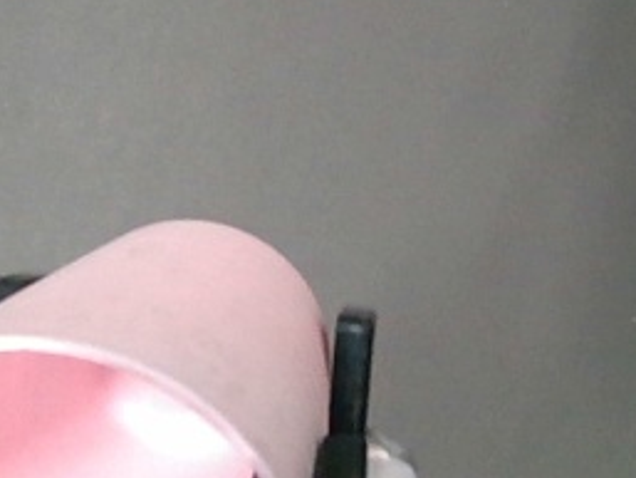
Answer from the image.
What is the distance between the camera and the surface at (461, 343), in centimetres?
I'd say 61.9 centimetres.
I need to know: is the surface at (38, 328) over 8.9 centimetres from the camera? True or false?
true
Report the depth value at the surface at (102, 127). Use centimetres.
Looks like 57.5 centimetres.
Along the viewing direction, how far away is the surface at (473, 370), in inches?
Somewhere near 24.7 inches.
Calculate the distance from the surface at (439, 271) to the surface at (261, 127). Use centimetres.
Estimated: 14.3 centimetres.
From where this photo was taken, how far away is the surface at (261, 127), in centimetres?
That's 56.8 centimetres.
